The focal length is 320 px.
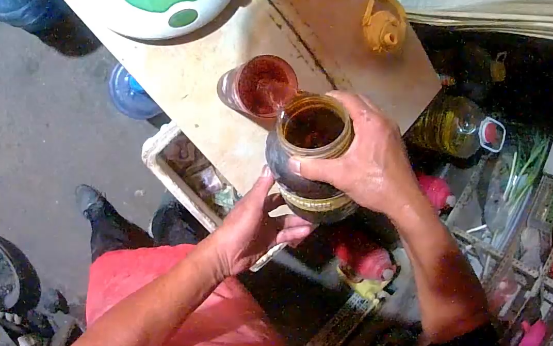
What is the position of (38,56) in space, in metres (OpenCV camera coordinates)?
(-0.838, -0.421, 0.843)

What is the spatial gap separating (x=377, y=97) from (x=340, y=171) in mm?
384

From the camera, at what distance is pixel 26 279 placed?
94.9cm

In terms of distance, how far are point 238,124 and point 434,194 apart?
1016mm

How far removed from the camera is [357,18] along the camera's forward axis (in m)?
0.563

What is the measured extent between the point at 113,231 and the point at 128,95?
0.506 meters

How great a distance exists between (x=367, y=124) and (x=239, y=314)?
40.0 cm

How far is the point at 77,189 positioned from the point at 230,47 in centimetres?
85.9

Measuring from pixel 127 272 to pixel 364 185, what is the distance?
1.891ft

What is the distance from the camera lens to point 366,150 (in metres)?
0.301

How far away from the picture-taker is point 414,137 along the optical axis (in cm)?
133.0

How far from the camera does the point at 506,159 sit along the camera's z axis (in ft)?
3.971

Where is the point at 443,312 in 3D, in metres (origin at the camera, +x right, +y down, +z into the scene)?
(0.203, 0.162, 0.311)

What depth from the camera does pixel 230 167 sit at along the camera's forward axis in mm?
544

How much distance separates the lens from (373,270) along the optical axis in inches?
44.44

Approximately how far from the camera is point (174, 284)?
0.333m

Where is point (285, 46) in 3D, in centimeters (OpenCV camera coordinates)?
(2.0, -22.2, 52.9)

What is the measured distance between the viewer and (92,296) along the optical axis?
0.564 meters
